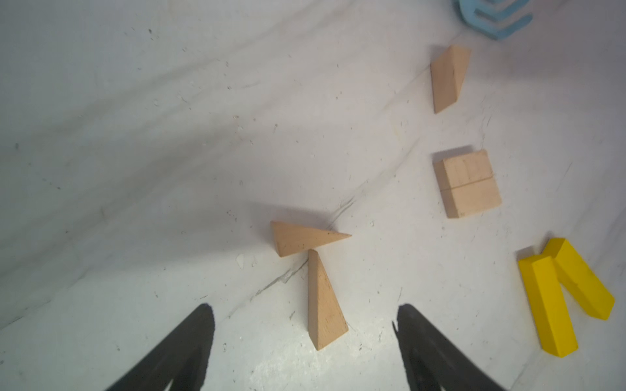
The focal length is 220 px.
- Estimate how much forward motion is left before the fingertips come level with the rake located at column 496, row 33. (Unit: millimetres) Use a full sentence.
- The gripper's remaining advance to be level with the rake located at column 496, row 33 is 275 mm.
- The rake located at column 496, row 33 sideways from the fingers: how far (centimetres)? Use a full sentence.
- The lateral move that lines the hand up with the rake located at column 496, row 33 is 24.2 cm right.
